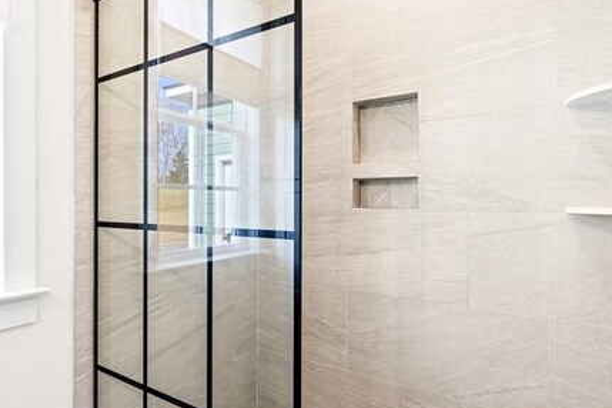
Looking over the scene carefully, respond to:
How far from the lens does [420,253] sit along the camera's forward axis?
5.49ft

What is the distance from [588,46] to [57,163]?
1758 mm

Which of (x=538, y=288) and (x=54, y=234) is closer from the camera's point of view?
(x=54, y=234)

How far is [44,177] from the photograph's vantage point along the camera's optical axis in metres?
1.15

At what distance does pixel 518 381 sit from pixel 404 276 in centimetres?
53

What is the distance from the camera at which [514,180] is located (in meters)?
1.50

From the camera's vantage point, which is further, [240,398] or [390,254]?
[390,254]

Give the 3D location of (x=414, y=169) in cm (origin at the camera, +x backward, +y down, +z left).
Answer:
(-168, -14, -44)

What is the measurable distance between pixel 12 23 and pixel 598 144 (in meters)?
1.82

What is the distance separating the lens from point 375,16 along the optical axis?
5.73ft

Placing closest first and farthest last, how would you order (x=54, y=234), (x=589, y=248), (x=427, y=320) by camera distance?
(x=54, y=234) < (x=589, y=248) < (x=427, y=320)

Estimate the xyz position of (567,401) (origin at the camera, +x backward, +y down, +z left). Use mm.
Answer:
(-1418, 672, -877)

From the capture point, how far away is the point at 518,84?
58.7 inches

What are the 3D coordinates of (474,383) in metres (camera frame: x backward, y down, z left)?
(-1.57, 0.69, -0.64)

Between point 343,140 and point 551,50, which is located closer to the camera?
point 551,50

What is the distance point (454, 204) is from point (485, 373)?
2.12ft

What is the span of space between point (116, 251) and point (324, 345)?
1087 millimetres

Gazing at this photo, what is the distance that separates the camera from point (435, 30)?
5.36 feet

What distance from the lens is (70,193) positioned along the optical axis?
4.03 ft

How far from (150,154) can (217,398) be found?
718mm

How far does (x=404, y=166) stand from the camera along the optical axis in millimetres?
1699

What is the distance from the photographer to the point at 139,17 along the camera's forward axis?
118 cm

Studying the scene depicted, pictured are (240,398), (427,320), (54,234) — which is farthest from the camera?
(427,320)
